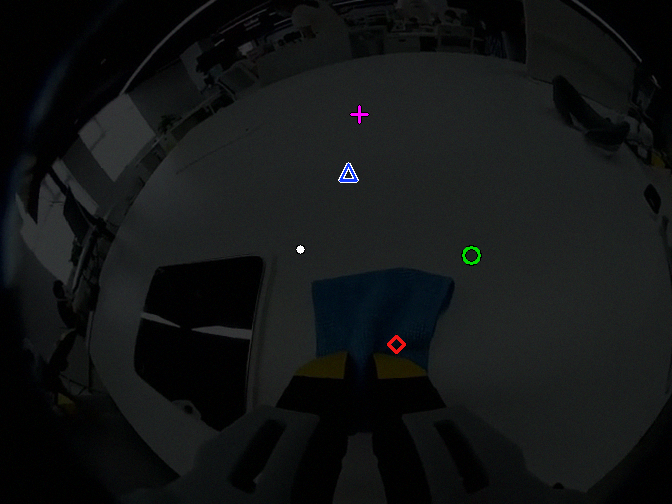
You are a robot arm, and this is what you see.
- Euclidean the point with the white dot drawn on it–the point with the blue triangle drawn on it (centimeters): 9.6
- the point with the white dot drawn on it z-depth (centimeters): 18.2
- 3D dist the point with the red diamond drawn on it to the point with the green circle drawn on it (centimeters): 8.7
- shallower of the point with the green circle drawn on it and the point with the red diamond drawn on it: point with the red diamond drawn on it
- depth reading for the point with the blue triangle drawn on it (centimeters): 21.7
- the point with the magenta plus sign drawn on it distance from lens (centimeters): 28.5
